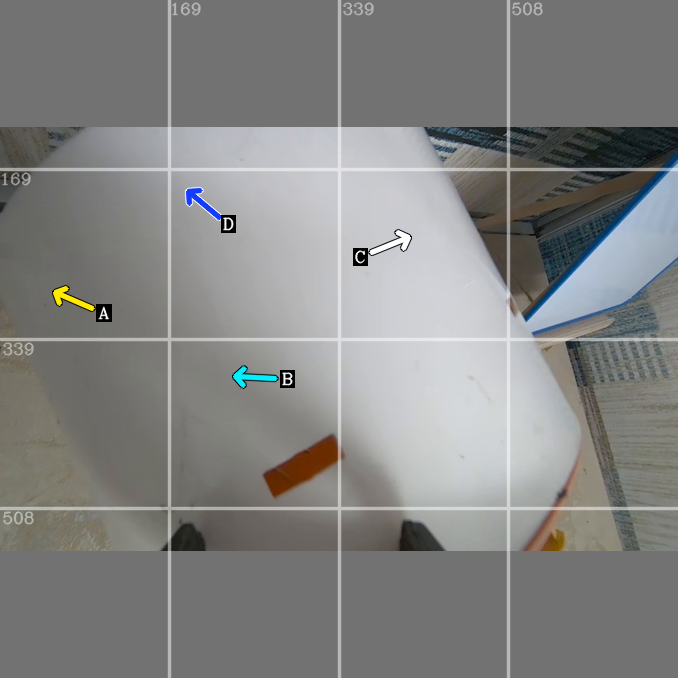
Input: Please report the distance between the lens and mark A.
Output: 9.8 centimetres
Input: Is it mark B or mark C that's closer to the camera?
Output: mark B
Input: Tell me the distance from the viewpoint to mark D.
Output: 9.6 centimetres
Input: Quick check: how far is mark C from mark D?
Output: 7.1 centimetres
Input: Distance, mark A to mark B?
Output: 6.2 centimetres
